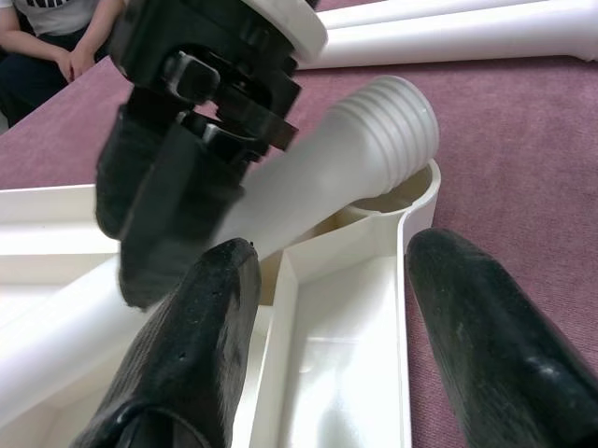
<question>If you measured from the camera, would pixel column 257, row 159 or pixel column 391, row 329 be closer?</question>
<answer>Pixel column 257, row 159.</answer>
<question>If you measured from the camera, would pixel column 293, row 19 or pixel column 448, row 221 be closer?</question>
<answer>Pixel column 293, row 19.</answer>
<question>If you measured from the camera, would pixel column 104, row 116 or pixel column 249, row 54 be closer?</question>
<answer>Pixel column 249, row 54.</answer>
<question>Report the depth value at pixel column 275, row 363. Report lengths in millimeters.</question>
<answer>179 millimetres.</answer>
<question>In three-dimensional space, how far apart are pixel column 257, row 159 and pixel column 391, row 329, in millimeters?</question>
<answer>119 millimetres.</answer>
